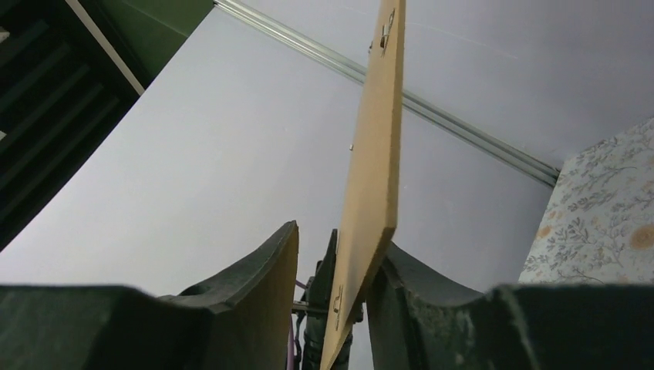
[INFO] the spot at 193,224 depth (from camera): 68.9 centimetres
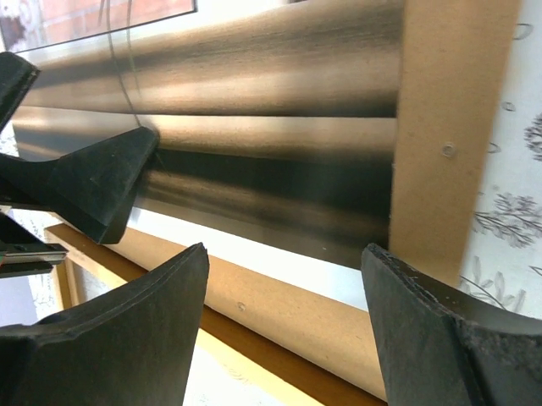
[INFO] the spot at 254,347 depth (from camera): 20.0 centimetres
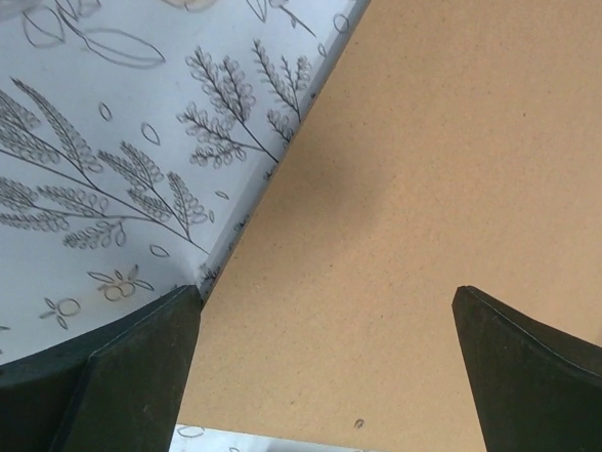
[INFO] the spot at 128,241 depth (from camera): 13.9 centimetres
